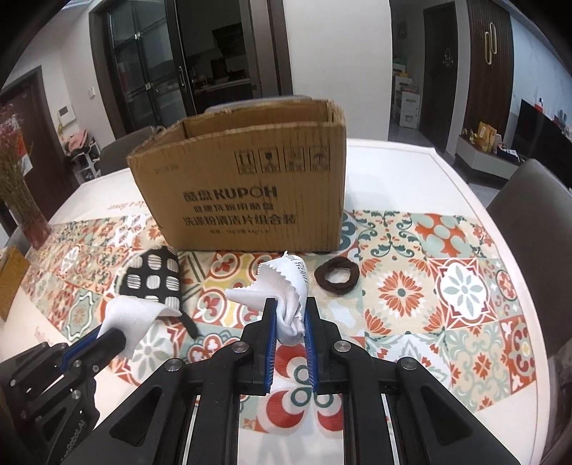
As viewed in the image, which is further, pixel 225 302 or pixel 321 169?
pixel 225 302

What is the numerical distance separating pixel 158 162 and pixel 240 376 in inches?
8.23

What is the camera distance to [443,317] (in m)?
0.18

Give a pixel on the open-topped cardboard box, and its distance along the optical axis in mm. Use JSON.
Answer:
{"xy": [247, 193], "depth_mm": 205}

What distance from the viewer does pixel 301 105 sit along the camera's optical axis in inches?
10.15

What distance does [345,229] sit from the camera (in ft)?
0.95

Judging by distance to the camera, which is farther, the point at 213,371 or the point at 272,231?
the point at 272,231

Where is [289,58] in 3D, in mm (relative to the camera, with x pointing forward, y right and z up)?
(912, -1, 1064)

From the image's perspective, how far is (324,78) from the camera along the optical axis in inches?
38.78

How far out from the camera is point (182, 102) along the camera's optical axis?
1226 mm

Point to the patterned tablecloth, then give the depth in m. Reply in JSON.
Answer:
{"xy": [447, 272], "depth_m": 0.223}

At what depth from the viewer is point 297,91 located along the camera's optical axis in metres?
1.07

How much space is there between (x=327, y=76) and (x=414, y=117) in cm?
252.4

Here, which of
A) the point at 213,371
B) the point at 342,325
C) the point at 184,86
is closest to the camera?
the point at 213,371

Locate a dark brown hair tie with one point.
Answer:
(336,275)

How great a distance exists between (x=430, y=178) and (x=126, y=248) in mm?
597

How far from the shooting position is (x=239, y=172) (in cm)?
18.8

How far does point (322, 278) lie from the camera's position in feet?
0.75

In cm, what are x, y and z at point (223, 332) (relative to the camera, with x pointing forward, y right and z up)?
(20.6, -6.7, -8.7)

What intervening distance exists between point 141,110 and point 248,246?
1.91m
